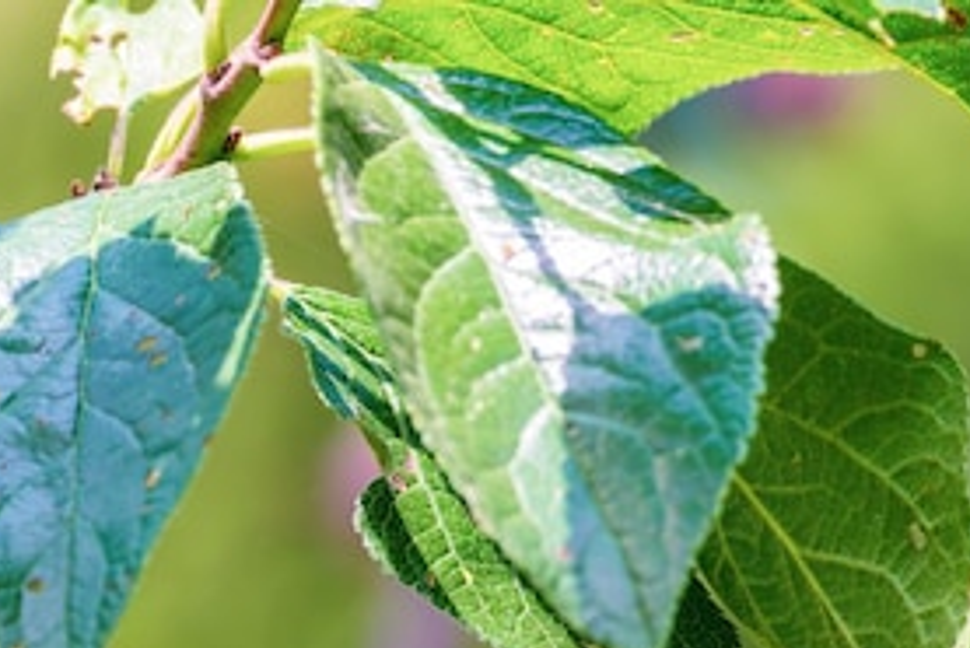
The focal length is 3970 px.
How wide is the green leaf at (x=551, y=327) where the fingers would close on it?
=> I'd estimate 3.6 centimetres.
